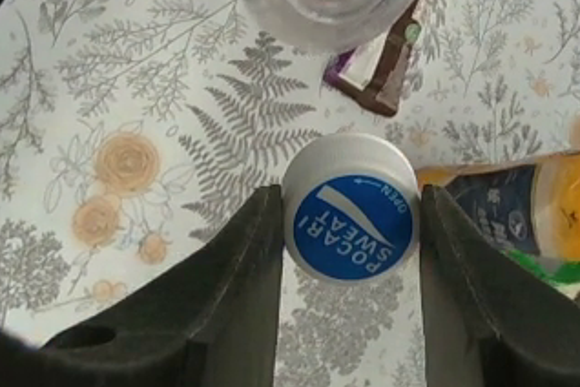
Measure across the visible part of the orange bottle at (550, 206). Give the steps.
Physical size ≈ 6.3 cm
Edges: (544, 156), (557, 263)
Apparent size = √((557 - 544)² + (263 - 156)²) = 108 px
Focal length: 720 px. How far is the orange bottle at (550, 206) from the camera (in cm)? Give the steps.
Depth = focal length · physical size / apparent size = 720 · 6.3 / 108 = 42.0 cm
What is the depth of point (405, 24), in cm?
55.3
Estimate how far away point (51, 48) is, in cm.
44.2
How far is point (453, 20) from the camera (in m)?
0.603
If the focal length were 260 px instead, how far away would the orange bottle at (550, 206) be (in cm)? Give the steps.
Depth = focal length · physical size / apparent size = 260 · 6.3 / 108 = 15.2 cm
